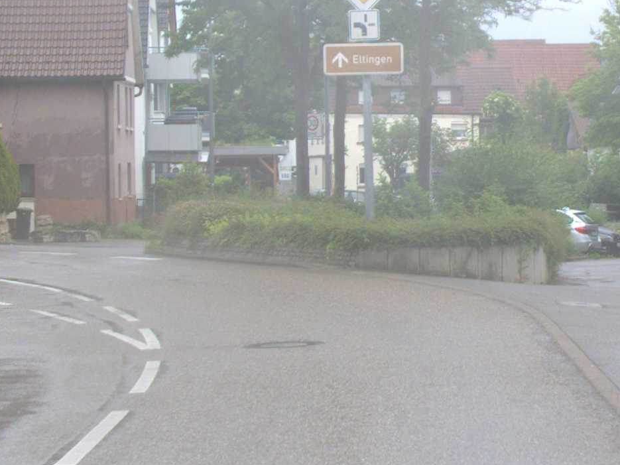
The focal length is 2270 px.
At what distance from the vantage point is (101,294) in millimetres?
30809

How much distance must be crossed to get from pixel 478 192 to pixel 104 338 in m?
17.7

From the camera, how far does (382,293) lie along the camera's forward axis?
2915cm

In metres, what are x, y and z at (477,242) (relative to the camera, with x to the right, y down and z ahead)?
(2.65, 0.16, 35.87)

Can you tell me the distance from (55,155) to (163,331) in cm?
4899

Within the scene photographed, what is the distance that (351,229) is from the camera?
3675cm

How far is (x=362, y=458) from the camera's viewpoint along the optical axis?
41.2 feet

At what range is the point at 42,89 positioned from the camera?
72276 mm

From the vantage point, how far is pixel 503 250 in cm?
3628

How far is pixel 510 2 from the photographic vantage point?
128 feet

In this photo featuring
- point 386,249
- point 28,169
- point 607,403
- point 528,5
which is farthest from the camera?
point 28,169

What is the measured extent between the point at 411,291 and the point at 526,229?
276 inches

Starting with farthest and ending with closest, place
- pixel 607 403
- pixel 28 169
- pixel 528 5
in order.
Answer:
pixel 28 169
pixel 528 5
pixel 607 403

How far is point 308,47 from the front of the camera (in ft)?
147

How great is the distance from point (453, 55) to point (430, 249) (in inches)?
377

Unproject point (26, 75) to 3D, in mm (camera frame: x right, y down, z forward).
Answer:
(-8952, -4921, 71981)

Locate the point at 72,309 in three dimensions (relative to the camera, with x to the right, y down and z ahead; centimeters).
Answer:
(-290, 93, 2789)

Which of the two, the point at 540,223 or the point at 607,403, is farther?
the point at 540,223

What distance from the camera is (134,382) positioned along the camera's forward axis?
18.1 metres

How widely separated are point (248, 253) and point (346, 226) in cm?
279

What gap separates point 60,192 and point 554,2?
118 ft

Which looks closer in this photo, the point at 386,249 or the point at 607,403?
the point at 607,403
